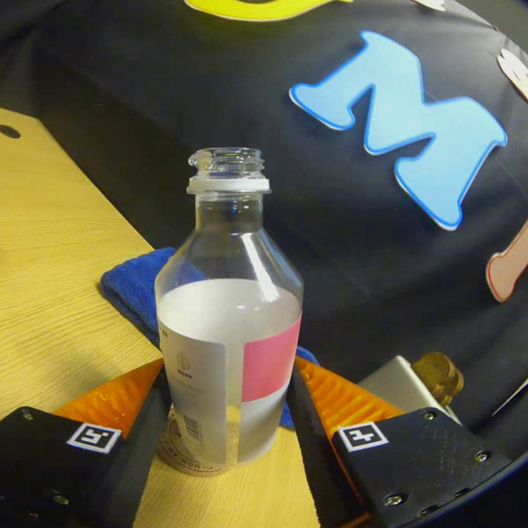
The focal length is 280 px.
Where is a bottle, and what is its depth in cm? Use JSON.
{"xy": [227, 282], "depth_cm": 9.0}
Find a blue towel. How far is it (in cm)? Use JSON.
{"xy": [130, 280], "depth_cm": 28.4}
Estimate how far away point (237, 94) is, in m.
0.399
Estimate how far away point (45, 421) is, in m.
0.059
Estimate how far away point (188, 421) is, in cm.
10.3
